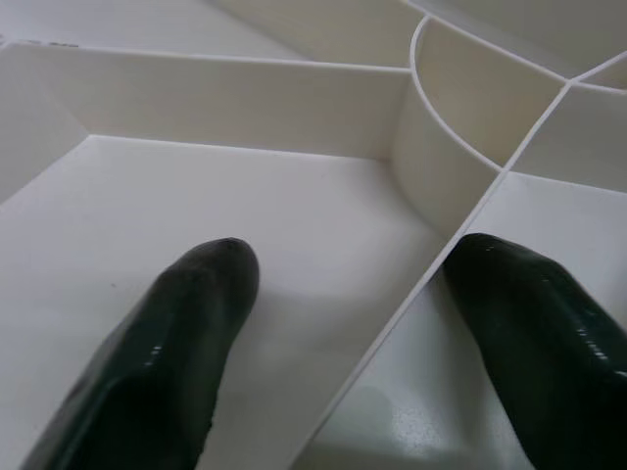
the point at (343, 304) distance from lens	4.1 in.
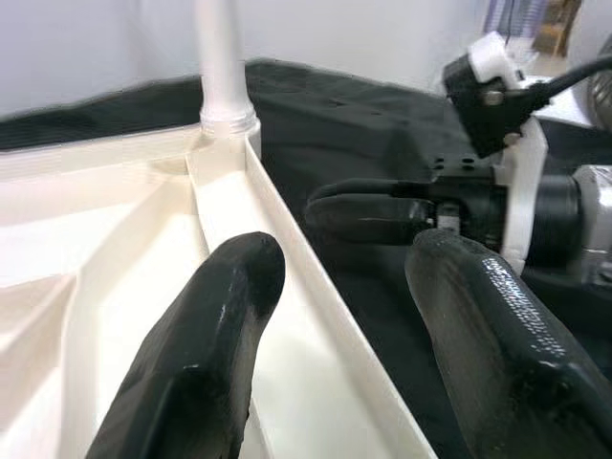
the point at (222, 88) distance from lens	11.6 in.
